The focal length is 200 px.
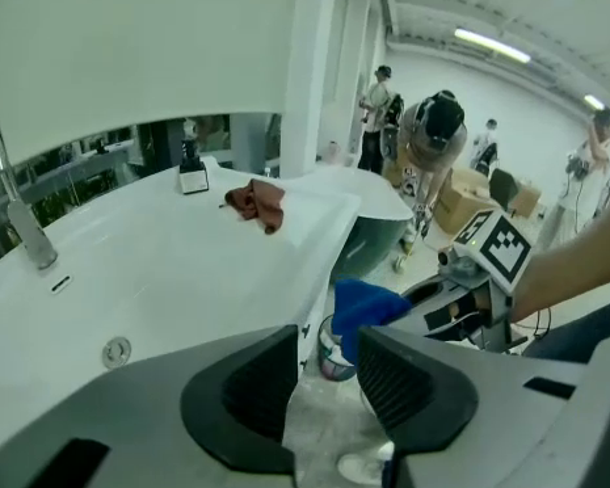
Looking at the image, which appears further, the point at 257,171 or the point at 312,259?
the point at 257,171

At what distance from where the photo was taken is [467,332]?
0.172m

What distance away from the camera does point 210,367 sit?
0.195 feet

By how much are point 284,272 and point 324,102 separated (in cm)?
205.5

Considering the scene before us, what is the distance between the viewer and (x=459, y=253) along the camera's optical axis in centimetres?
18.4

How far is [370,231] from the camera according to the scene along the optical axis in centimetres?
73.1

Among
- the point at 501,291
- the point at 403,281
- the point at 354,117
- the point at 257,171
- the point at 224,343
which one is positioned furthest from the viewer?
the point at 354,117

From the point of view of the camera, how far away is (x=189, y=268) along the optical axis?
28.0 cm

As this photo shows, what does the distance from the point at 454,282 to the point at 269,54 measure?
125.2 centimetres

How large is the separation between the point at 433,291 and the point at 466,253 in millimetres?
71

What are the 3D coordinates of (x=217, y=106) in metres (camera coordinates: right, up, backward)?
(-0.378, 0.562, -0.694)

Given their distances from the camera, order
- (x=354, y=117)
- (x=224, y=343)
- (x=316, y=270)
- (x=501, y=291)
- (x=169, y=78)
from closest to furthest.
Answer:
(x=224, y=343) < (x=501, y=291) < (x=316, y=270) < (x=169, y=78) < (x=354, y=117)

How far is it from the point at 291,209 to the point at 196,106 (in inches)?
24.11

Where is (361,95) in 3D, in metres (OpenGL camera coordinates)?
(0.642, 1.787, -1.947)

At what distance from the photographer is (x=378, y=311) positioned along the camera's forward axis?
19.2 centimetres

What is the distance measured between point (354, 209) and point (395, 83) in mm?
3928

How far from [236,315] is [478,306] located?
26.9 centimetres

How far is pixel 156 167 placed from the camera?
2.432 ft

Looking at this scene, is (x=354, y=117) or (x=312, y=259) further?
(x=354, y=117)

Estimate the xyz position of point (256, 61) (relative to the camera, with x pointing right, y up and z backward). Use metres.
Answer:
(-0.261, 0.886, -0.744)

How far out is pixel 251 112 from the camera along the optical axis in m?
0.880

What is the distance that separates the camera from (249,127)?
135.5 centimetres

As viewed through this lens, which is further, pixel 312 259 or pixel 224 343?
pixel 312 259
